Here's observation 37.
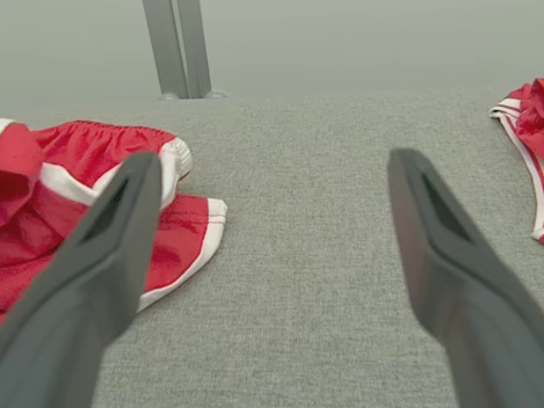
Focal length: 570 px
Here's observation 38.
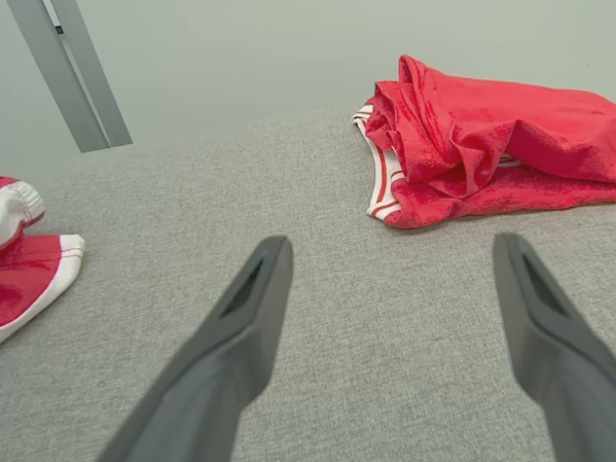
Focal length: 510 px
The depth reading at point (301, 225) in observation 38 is 318 mm.
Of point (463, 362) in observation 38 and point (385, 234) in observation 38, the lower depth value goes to point (463, 362) in observation 38.
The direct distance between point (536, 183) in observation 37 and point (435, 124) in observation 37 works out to 97 mm.
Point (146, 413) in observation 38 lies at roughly 72 mm from the camera.
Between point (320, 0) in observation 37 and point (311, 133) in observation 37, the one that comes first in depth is point (311, 133) in observation 37.
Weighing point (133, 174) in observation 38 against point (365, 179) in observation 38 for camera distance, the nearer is point (365, 179) in observation 38.
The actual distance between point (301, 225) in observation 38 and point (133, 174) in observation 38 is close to 171 mm.
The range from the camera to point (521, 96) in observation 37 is 432 mm.
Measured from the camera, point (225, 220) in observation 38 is 335 mm away.
